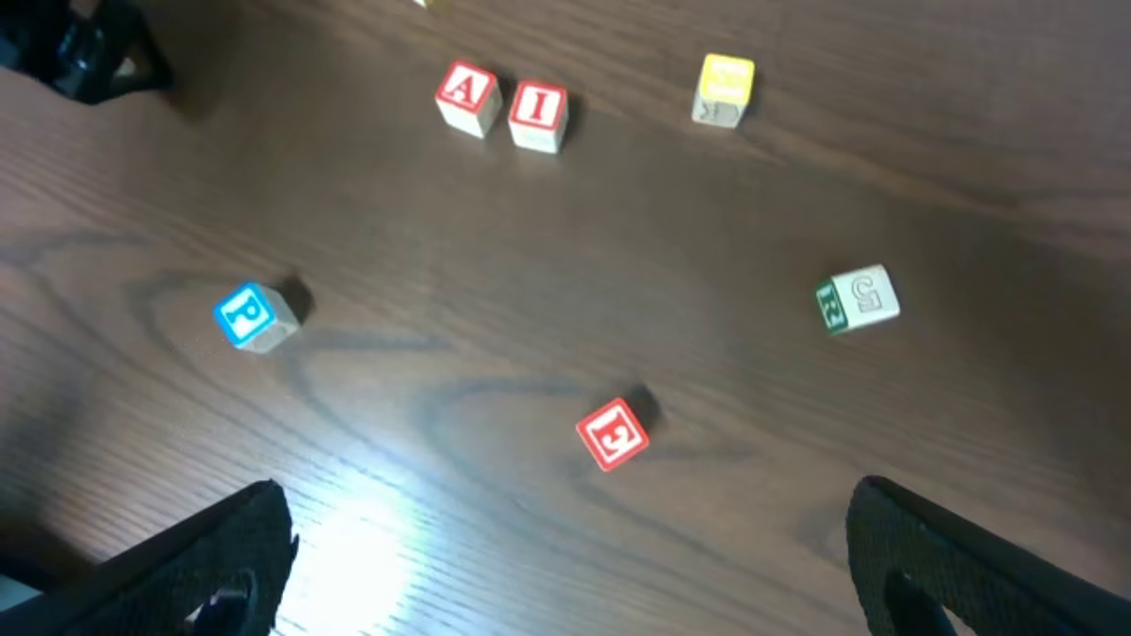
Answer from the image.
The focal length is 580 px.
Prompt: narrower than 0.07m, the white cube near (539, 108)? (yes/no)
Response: Yes

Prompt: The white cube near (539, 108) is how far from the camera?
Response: The z-distance from the camera to the white cube near (539, 108) is 35.0cm.

